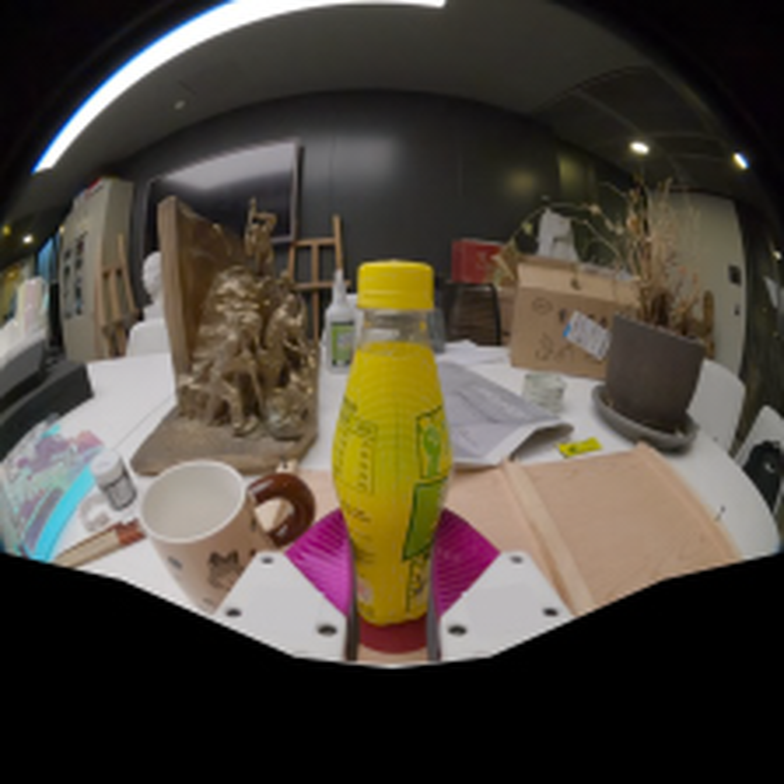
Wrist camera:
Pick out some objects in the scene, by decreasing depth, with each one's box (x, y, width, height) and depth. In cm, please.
1. red box: [452, 238, 52, 46]; 180.8 cm
2. cardboard box: [511, 256, 126, 126]; 66.6 cm
3. small white bottle: [326, 270, 28, 104]; 64.5 cm
4. bronze sculpture: [133, 200, 185, 272]; 36.7 cm
5. beige mug: [140, 462, 175, 150]; 19.8 cm

